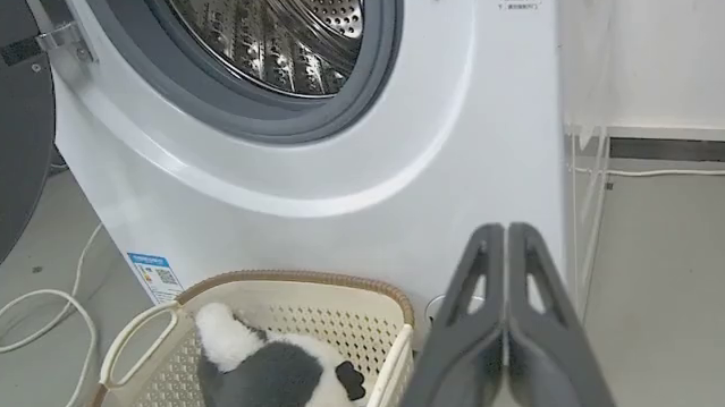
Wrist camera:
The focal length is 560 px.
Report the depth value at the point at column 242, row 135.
About 635 mm
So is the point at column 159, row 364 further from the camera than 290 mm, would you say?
Yep
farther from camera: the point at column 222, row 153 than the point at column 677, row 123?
Nope
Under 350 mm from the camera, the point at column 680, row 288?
Nope
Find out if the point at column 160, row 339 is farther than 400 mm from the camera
Yep
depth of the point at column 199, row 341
About 720 mm
